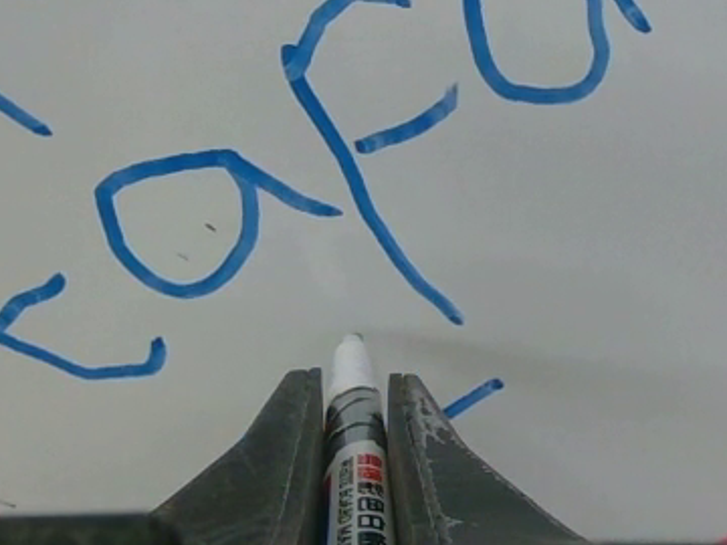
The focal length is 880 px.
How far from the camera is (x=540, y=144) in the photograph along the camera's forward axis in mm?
176

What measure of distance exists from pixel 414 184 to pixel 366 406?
0.060m

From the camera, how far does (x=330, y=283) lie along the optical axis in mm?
181

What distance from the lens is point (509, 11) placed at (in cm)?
16.6

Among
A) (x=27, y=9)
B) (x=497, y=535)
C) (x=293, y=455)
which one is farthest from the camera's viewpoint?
(x=27, y=9)

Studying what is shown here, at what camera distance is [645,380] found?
7.91 inches

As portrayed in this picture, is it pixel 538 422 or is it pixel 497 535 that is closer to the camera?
pixel 497 535

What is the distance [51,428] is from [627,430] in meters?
0.129

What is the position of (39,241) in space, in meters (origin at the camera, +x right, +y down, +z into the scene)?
(-0.062, -0.006, 0.169)

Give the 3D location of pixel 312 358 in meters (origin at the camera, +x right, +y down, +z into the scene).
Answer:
(-0.011, 0.018, 0.186)

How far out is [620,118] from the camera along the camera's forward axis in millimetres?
177

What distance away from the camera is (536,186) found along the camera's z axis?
18.0 centimetres

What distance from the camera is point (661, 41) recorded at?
0.565 ft

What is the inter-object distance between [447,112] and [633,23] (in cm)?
4.1

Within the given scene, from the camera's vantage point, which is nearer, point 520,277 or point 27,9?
point 27,9

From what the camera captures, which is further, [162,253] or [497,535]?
[162,253]

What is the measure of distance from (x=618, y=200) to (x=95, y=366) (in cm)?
11.4

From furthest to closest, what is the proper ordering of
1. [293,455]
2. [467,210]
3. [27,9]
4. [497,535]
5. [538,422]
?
[538,422], [467,210], [27,9], [293,455], [497,535]

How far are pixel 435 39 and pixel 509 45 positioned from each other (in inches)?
0.59

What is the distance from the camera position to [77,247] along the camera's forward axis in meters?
0.171

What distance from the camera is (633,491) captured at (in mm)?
213

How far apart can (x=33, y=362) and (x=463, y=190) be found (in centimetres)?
9.4

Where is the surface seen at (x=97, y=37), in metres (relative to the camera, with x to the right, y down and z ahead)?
(-0.048, -0.043, 0.158)
